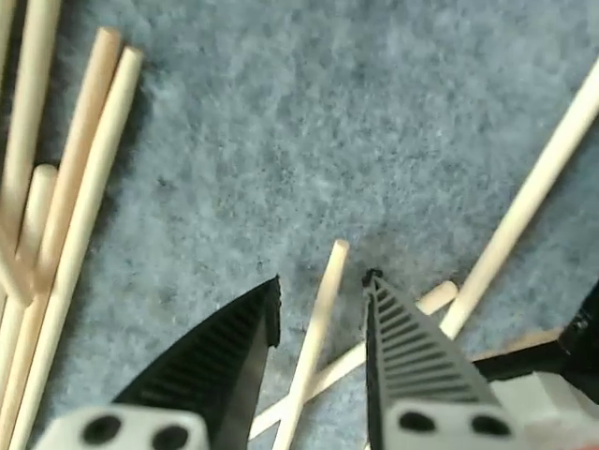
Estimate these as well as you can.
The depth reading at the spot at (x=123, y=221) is 119 mm.
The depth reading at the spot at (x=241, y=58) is 98 mm.
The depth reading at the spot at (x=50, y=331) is 135 mm.
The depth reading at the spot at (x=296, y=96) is 102 mm.
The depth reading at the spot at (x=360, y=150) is 108 mm.
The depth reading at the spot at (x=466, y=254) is 122 mm.
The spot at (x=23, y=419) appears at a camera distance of 158 mm.
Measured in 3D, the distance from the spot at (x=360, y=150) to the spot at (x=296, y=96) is 21 mm.
